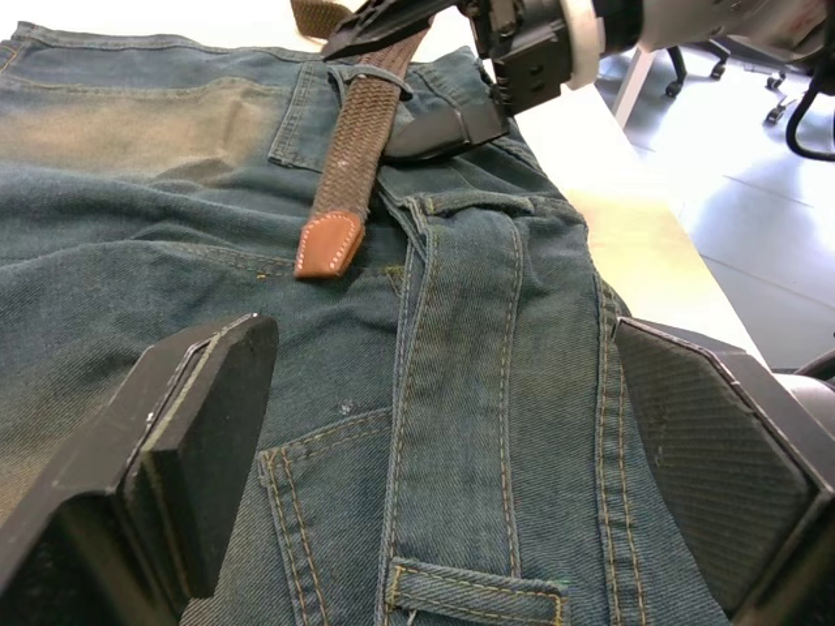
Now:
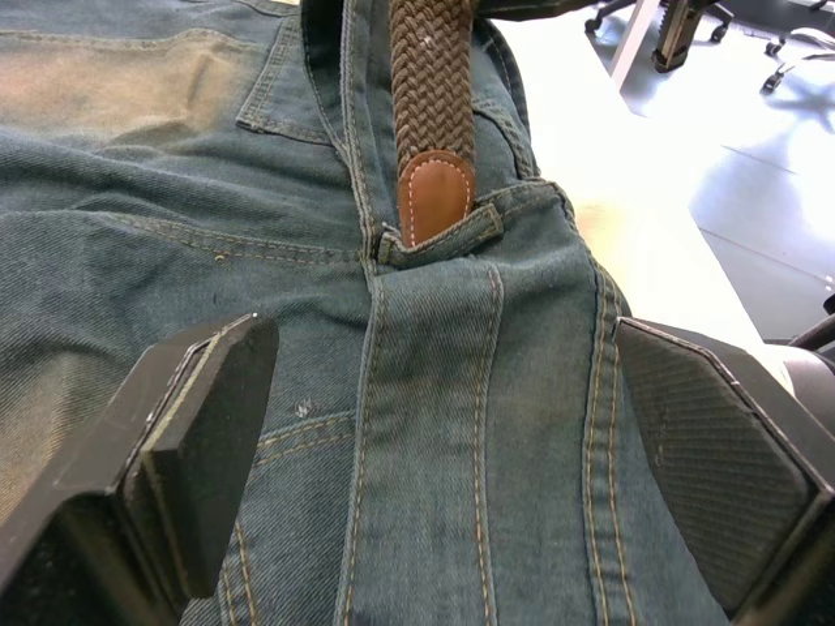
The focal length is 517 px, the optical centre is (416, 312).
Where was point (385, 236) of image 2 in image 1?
moved
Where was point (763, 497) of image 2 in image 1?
on the gripper
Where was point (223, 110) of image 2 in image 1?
[255, 147]
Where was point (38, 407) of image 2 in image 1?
hidden
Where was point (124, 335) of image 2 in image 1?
hidden
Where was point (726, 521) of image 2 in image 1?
on the gripper
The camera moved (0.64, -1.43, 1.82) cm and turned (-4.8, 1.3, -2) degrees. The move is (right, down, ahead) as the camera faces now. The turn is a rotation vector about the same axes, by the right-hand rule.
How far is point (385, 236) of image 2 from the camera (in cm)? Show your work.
Same point in image 1: it moved, so can't triangulate
Depth by eye ≈ 18.5 cm
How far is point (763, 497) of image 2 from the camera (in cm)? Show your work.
Same point in image 1: it moves with the camera, so can't triangulate
Depth by eye ≈ 6.2 cm
